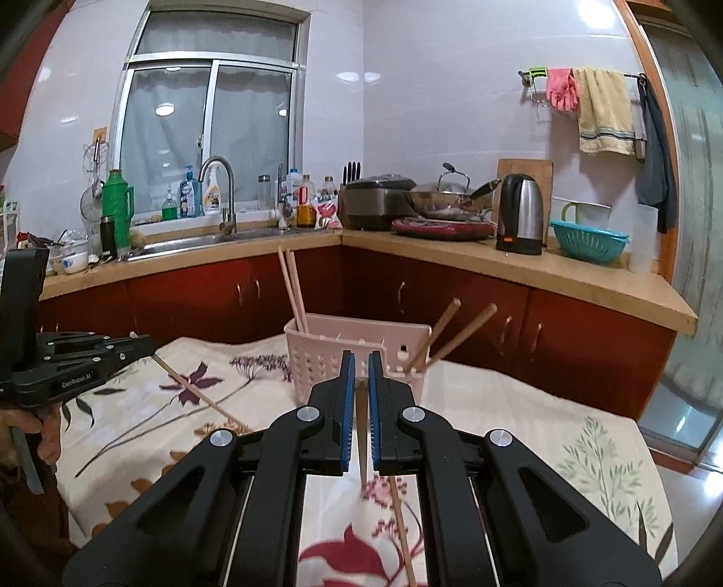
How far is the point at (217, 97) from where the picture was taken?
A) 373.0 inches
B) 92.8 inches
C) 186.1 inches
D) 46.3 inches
D) 46.3 inches
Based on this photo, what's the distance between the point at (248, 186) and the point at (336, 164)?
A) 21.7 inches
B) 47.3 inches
A) 21.7 inches
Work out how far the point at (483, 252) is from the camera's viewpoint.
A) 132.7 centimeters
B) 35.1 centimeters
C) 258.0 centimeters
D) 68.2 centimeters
D) 68.2 centimeters
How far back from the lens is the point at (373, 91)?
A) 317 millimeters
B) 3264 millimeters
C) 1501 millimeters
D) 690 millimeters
C) 1501 millimeters
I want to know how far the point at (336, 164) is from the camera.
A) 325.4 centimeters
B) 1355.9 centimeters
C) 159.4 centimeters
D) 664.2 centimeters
C) 159.4 centimeters
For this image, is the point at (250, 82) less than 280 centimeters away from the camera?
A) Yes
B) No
A) Yes
